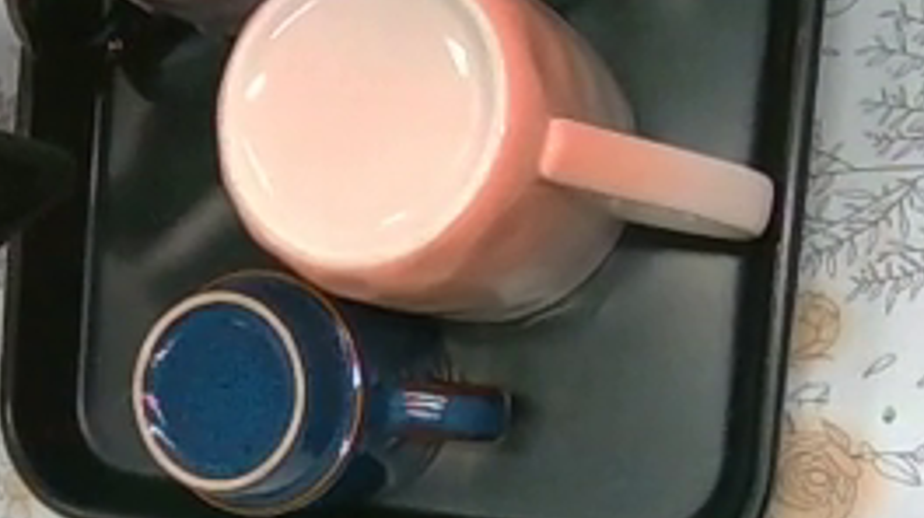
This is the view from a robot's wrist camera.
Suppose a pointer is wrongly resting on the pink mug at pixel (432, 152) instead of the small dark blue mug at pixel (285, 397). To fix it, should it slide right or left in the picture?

left

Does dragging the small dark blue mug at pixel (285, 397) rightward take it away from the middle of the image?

no

